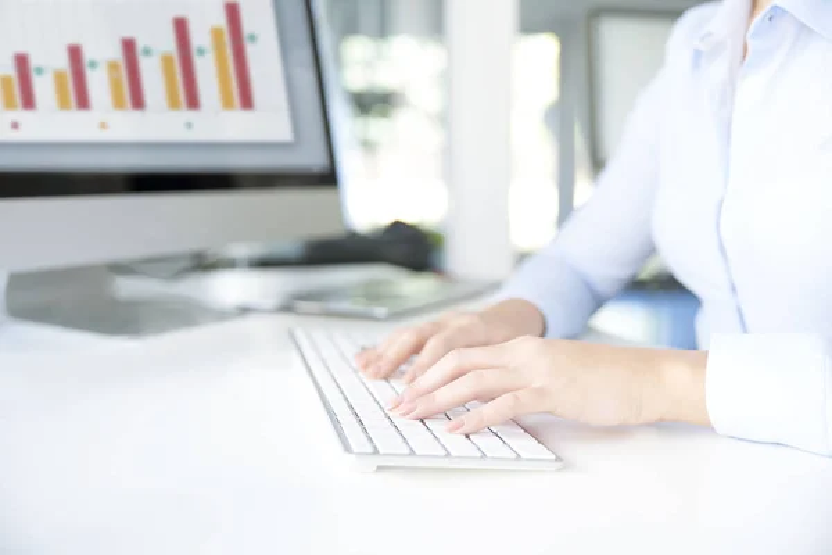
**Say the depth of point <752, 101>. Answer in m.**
Roughly 1.014 m from the viewpoint.

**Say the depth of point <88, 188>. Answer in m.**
Roughly 1.104 m from the viewpoint.

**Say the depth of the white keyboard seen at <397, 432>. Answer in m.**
Roughly 0.776 m from the viewpoint.

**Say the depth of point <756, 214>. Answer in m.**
Roughly 0.970 m from the viewpoint.

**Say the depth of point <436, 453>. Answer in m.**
Roughly 0.746 m from the viewpoint.

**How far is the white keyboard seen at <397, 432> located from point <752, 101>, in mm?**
My estimate is 447 mm.

